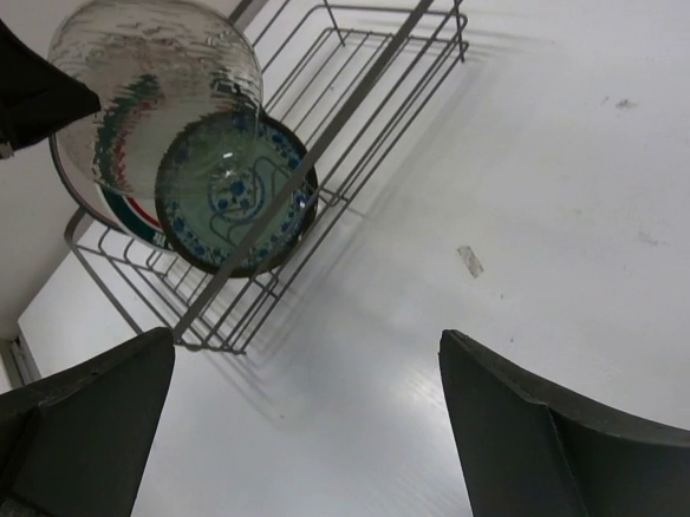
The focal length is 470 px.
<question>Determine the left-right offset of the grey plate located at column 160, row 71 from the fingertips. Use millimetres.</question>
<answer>left 114mm</answer>
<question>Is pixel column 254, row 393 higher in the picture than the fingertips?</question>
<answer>no</answer>
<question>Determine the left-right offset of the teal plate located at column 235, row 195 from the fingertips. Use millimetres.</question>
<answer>left 74mm</answer>
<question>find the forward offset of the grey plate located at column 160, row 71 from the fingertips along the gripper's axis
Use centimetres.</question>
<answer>24.9cm</answer>
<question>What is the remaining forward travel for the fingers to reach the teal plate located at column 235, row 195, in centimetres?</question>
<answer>24.8cm</answer>
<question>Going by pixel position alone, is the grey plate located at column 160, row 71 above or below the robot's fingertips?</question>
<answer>above</answer>
